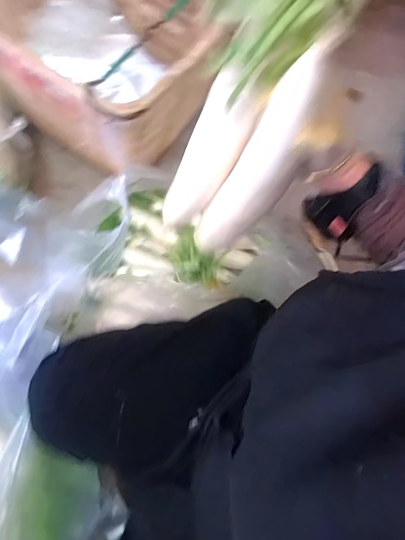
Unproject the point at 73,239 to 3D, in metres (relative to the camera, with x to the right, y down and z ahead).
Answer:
(-0.220, -0.053, 0.529)

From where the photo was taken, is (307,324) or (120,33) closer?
(307,324)

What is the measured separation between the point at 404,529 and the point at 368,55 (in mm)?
1433

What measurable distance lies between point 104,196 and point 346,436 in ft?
1.167

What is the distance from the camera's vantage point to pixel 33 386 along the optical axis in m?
0.386

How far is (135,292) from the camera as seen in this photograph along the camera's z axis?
0.616 metres

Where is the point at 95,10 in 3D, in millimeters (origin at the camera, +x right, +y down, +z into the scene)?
(-294, -705, 816)

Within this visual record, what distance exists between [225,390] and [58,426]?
0.200 metres

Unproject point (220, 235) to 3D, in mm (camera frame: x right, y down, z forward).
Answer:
(19, -47, 426)

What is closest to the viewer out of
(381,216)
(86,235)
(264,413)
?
(264,413)

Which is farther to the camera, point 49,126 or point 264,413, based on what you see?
point 49,126

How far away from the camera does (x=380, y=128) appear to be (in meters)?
1.090

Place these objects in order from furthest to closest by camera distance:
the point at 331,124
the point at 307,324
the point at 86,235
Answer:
the point at 331,124 > the point at 86,235 > the point at 307,324

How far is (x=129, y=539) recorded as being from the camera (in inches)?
23.67

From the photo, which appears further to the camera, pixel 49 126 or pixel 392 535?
pixel 49 126

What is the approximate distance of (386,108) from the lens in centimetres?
112.2

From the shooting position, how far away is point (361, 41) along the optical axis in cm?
118.3

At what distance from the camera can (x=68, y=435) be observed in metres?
0.384

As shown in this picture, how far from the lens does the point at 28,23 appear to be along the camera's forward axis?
804 mm

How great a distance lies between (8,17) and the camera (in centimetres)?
79.7

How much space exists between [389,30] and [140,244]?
4.059 feet

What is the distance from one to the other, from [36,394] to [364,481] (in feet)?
1.121

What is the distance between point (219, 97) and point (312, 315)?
0.718 feet
